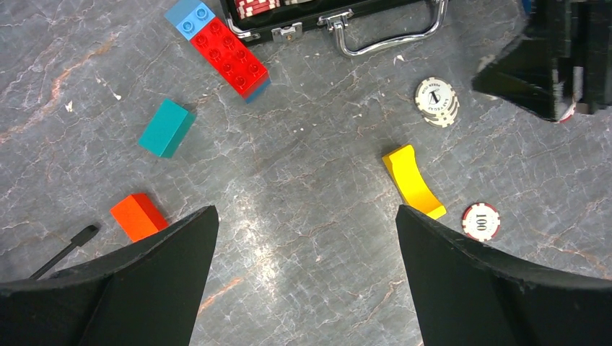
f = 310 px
Input: How far from the camera would you say the spot at 388,162 is?
[A] 16.3 cm
[B] 30.3 cm
[C] 4.7 cm
[D] 8.7 cm
Output: B
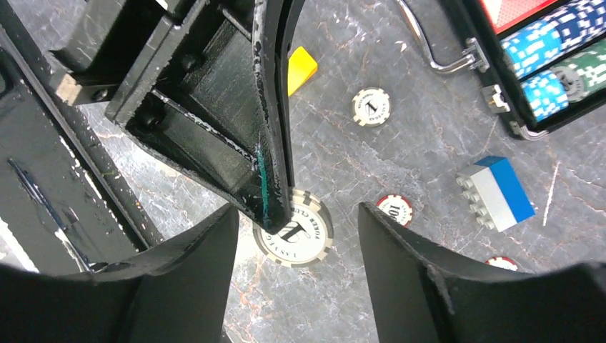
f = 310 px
Input: How far from the camera would you say the spot at 501,263 is?
[A] 33.2 cm
[B] 11.2 cm
[C] 19.3 cm
[D] 6.5 cm
Output: A
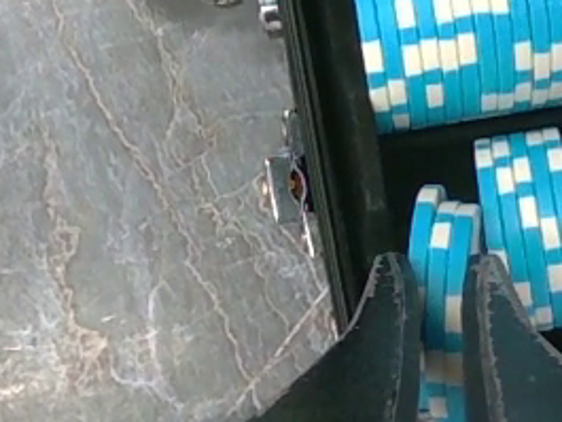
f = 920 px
Input: How far from the camera would you say the spot at 223,217 is?
[A] 38.9 cm
[B] 20.8 cm
[C] 11.2 cm
[D] 72.7 cm
Output: B
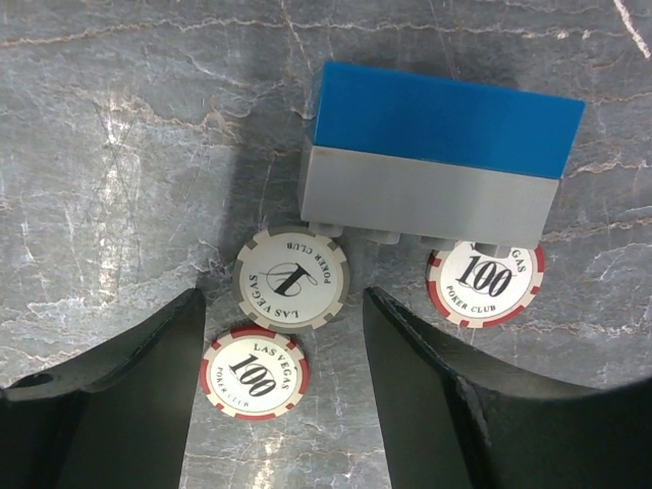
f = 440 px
Input: How far from the camera would you say the spot at 284,231 is?
[A] 14.4 cm
[B] 21.2 cm
Output: A
